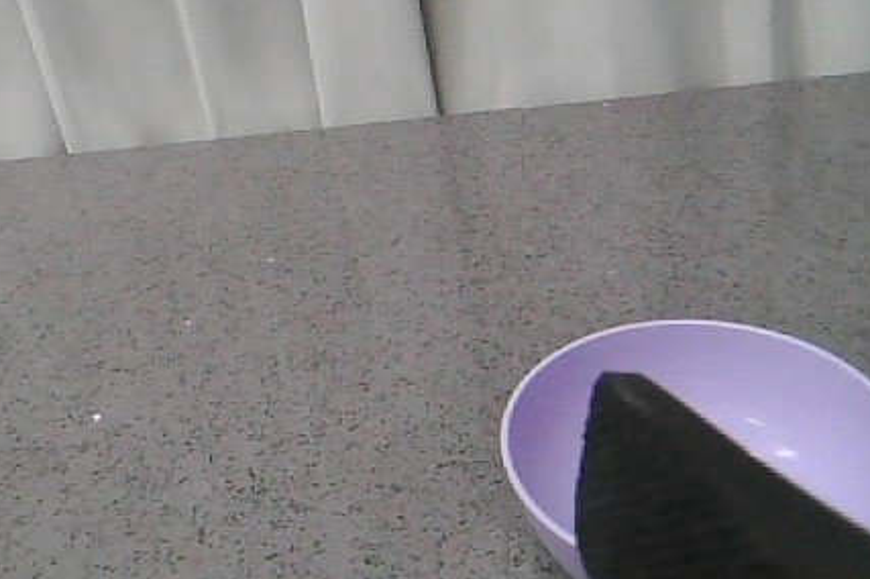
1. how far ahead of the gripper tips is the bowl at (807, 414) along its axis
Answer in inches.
9.0 inches.
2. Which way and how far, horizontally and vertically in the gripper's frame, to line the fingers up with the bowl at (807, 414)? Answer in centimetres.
Right 20.1 centimetres, then down 15.0 centimetres.
